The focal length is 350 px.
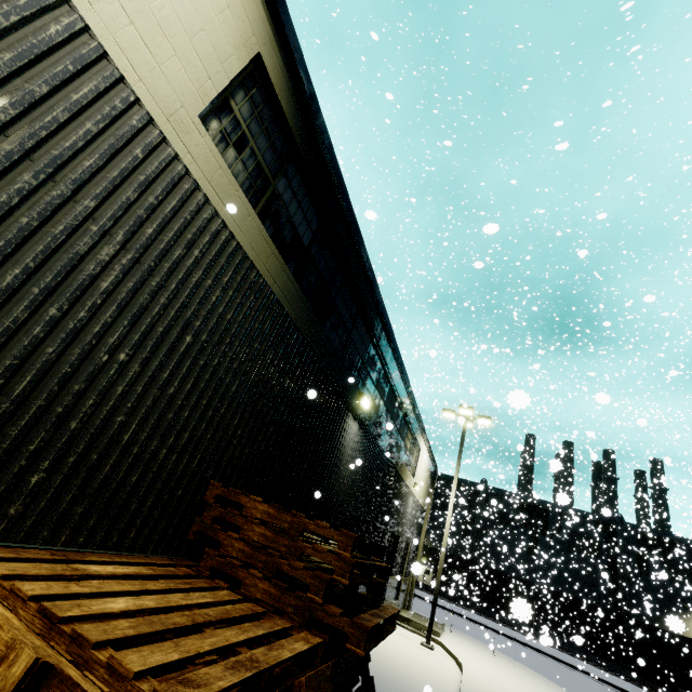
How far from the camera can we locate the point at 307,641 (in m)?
2.86

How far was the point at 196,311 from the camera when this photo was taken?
12.6ft

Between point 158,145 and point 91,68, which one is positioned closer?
point 91,68

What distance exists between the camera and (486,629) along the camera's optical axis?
27.1m

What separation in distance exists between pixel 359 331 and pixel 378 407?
315 cm

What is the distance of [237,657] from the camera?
212cm

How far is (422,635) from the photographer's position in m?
15.3

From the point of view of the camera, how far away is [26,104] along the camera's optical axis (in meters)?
2.36

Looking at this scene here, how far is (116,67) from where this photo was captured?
2836 mm

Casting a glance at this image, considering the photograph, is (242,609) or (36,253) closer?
(36,253)

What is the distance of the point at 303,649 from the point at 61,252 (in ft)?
11.7

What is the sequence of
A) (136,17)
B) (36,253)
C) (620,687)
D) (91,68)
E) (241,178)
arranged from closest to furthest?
(36,253)
(91,68)
(136,17)
(241,178)
(620,687)

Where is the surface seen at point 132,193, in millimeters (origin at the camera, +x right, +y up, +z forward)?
(-1895, 1358, 3070)

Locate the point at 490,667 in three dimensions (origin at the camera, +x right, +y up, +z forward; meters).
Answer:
(5.66, -12.62, 13.57)

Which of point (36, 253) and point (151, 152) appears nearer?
point (36, 253)

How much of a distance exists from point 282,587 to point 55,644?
2.07 metres

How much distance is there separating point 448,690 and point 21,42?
577 inches

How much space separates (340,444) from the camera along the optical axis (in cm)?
790

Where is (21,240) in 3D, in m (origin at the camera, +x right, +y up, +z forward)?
(-2.27, 0.74, 2.42)

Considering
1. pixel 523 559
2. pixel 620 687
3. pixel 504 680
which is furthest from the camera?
pixel 523 559

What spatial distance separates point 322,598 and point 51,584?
2.17 metres

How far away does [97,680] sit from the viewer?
1624 millimetres

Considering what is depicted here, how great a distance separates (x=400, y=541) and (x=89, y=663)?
15.6 meters
